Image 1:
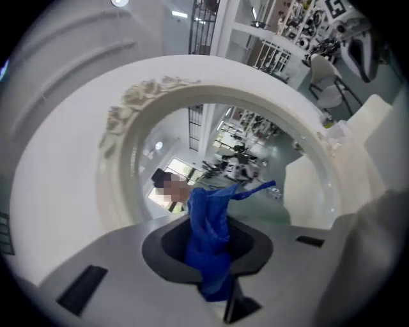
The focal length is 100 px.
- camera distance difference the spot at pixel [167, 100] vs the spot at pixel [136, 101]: 5.2 centimetres
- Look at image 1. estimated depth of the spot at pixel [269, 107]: 25.7 centimetres
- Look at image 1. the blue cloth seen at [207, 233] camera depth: 7.7 centimetres
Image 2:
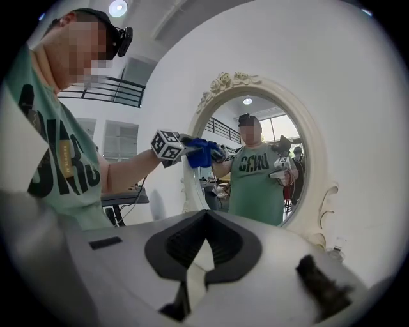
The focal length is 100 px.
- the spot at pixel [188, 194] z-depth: 44.3 centimetres
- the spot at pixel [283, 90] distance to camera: 18.5 centimetres
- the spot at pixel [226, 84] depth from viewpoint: 29.9 centimetres
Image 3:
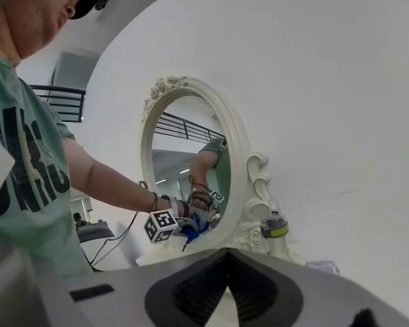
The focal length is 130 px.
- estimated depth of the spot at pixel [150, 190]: 59.4 centimetres
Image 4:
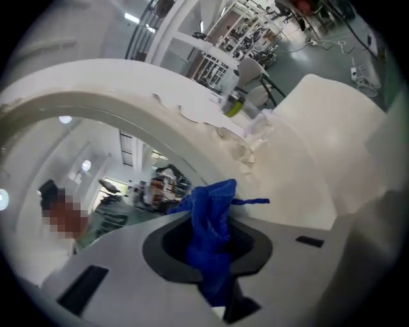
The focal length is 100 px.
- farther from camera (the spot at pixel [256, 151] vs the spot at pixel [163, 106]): the spot at pixel [256, 151]
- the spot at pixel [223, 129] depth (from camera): 24.7 centimetres
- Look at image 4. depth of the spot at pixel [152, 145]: 16.6 centimetres
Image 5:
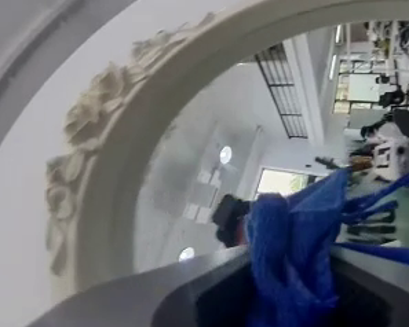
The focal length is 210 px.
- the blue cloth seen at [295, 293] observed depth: 7.8 centimetres
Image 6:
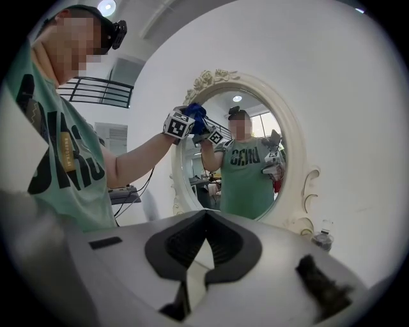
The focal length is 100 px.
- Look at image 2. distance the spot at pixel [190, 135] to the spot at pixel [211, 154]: 13.5 centimetres
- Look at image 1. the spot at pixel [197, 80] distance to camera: 22.3 centimetres
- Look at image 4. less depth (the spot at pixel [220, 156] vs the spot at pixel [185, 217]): the spot at pixel [185, 217]
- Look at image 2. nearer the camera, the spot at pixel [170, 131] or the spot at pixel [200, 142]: the spot at pixel [170, 131]
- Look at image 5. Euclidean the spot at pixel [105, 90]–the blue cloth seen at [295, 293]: 23.7 centimetres
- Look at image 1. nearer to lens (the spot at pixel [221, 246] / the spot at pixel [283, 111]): the spot at pixel [221, 246]
